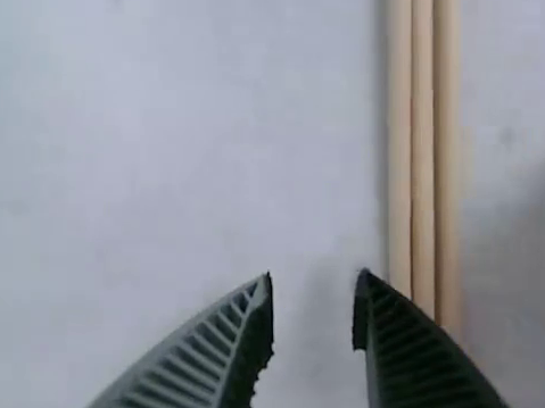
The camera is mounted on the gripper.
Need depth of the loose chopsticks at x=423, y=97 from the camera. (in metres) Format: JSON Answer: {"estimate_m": 0.135}
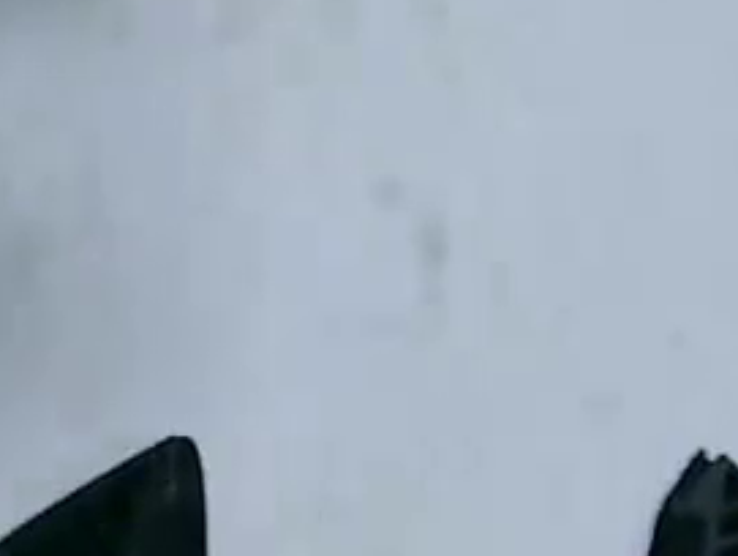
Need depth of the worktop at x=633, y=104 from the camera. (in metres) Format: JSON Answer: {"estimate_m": 0.233}
